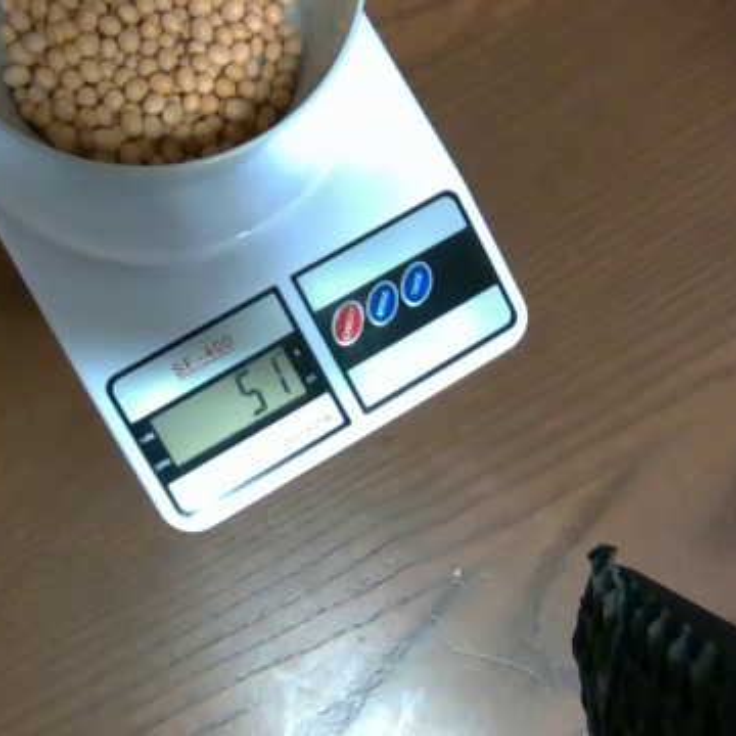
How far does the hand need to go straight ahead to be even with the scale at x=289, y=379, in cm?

13.6 cm

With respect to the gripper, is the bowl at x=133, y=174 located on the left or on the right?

left

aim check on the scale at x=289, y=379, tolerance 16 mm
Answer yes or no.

no

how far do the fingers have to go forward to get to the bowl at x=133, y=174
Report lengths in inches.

4.5 in

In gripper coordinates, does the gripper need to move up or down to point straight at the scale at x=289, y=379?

down

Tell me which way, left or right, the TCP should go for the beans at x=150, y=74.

left

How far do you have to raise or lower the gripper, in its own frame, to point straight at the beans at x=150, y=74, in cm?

up by 6.4 cm

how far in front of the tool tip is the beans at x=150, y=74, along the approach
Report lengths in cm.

14.6 cm

